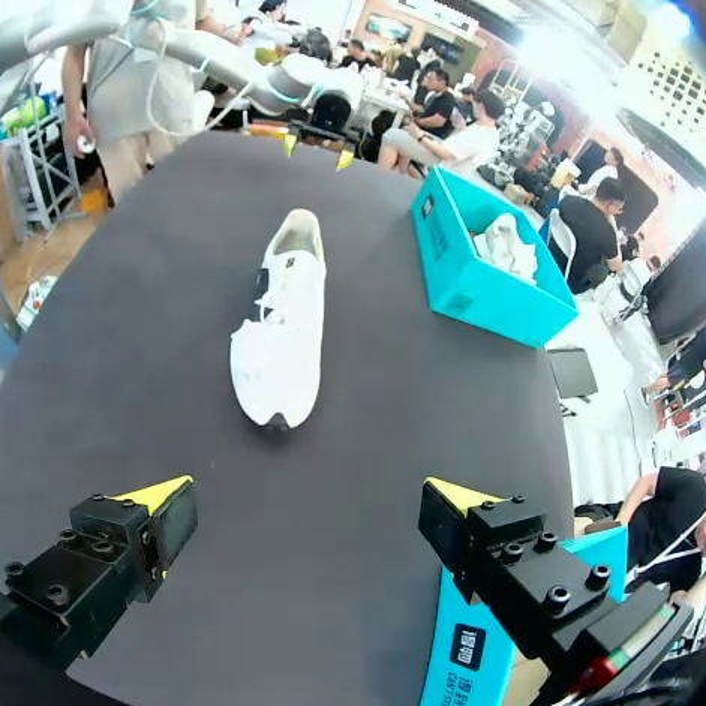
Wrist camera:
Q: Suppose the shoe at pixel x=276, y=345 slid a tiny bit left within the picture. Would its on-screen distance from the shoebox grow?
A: yes
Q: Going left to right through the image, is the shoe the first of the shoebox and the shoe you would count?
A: yes
